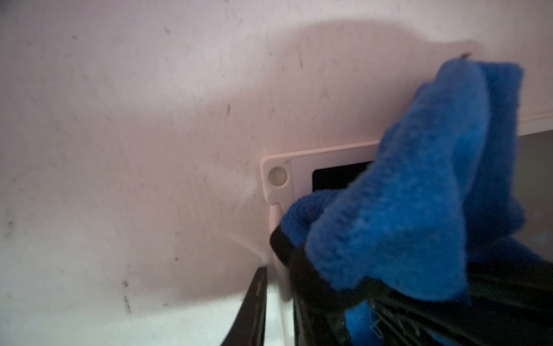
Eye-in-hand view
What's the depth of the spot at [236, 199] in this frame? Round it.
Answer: 9 cm
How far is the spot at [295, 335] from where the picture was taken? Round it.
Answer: 10 cm
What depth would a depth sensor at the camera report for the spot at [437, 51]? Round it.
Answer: 8 cm
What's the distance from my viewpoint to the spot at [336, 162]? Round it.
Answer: 9 cm
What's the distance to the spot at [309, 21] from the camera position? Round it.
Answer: 7 cm
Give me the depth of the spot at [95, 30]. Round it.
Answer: 6 cm
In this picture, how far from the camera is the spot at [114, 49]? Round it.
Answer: 7 cm
